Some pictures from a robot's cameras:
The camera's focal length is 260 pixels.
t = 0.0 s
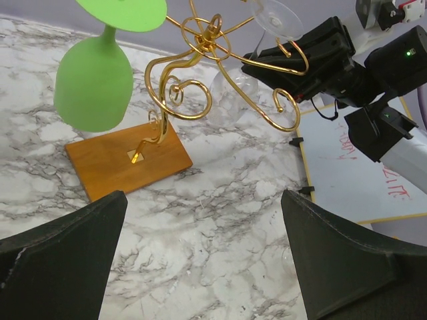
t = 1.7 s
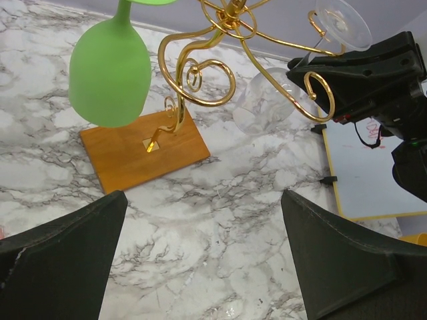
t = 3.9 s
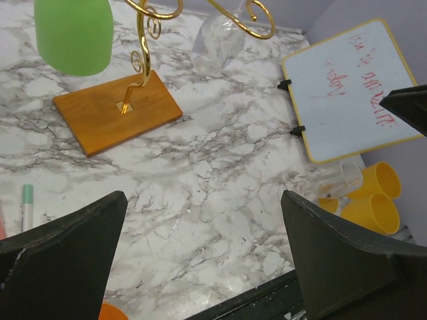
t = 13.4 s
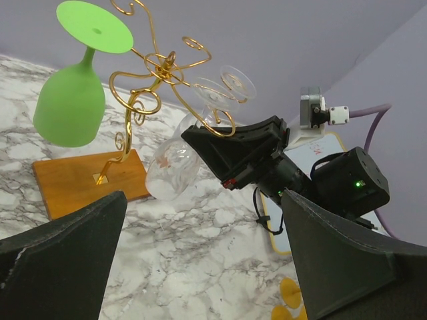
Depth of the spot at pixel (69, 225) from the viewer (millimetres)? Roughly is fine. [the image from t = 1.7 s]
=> 95
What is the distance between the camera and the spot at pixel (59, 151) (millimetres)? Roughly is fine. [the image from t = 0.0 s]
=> 460
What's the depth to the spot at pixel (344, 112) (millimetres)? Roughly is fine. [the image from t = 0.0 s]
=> 711
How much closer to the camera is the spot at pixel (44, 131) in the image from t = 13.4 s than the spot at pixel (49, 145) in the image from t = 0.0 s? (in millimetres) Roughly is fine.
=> 120
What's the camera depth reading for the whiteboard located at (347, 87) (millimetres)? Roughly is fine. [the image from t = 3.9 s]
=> 683
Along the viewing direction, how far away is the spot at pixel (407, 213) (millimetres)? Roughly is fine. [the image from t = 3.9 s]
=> 781
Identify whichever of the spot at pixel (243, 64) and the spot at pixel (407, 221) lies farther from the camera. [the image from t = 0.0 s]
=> spot at pixel (407, 221)
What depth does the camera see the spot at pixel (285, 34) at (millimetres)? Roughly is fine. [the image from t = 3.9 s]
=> 898
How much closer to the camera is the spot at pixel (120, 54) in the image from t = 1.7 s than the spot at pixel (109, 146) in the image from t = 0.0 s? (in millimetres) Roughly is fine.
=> 267
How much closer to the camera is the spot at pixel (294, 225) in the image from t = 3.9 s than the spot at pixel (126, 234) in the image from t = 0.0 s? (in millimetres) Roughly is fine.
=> 328
